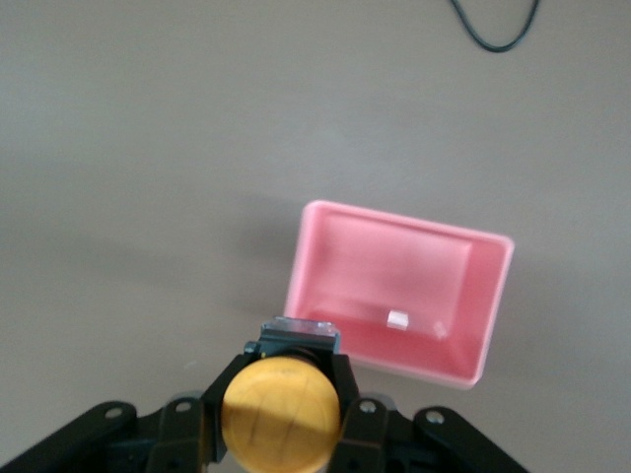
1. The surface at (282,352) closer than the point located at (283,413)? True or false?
False.
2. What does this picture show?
A black gripper with a round yellow piece is next to a pink rectangular bin on a plain grey surface, with part of a dark cable at the top.
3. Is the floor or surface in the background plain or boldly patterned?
It is a plain grey surface with no bold pattern.
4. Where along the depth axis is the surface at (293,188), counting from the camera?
34 cm.
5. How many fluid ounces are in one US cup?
8 fluid ounces
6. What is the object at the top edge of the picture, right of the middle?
It looks like a loop of dark cable or cord.
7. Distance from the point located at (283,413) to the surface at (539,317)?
29 cm.
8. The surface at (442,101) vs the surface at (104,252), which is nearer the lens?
The surface at (442,101).
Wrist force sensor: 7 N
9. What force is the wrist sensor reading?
The wrist force sensor reads 7 N.
